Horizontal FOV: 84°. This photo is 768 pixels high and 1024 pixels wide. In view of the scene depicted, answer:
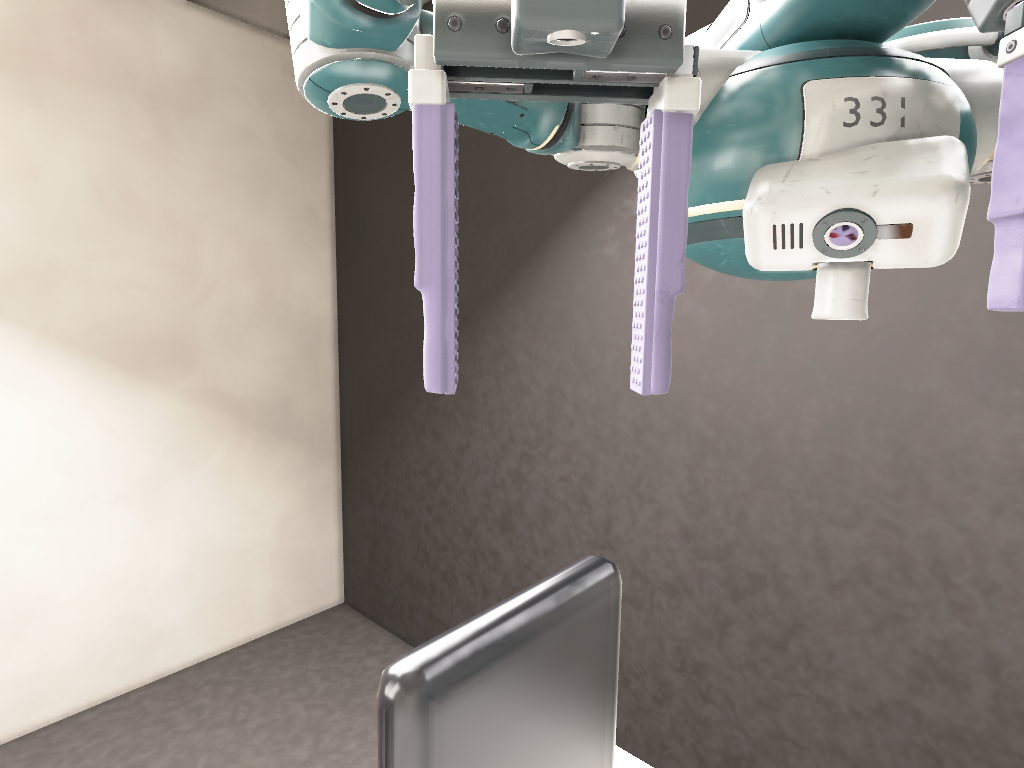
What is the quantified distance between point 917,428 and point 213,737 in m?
2.297

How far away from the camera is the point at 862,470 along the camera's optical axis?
1263 mm

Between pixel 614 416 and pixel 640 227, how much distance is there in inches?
59.15

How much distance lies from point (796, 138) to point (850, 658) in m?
1.329

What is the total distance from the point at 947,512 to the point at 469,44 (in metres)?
1.393

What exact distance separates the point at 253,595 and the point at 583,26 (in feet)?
9.156

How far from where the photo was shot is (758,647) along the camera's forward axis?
4.766 ft

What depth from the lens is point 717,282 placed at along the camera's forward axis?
144.4cm

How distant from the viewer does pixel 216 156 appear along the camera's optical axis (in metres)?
2.205

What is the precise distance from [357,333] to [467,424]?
782mm

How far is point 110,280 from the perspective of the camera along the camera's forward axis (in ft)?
6.526

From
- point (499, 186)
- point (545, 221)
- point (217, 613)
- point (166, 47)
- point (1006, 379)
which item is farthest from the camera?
point (217, 613)

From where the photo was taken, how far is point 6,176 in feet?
5.787

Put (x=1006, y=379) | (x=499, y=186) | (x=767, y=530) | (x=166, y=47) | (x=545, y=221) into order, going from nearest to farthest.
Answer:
(x=1006, y=379), (x=767, y=530), (x=545, y=221), (x=499, y=186), (x=166, y=47)

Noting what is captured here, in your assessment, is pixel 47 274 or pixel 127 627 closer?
pixel 47 274

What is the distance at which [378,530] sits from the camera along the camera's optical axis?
8.430 feet

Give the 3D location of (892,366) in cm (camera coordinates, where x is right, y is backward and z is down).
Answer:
(81.1, -120.9, -3.7)

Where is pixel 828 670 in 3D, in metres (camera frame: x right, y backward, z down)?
(0.751, -1.345, 0.680)

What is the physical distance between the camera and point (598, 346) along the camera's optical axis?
5.576 ft

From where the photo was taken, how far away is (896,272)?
1.190 meters

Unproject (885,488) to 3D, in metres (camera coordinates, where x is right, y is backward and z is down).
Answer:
(0.815, -1.236, 0.228)

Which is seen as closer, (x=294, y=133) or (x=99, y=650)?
(x=99, y=650)

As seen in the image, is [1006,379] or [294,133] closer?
[1006,379]
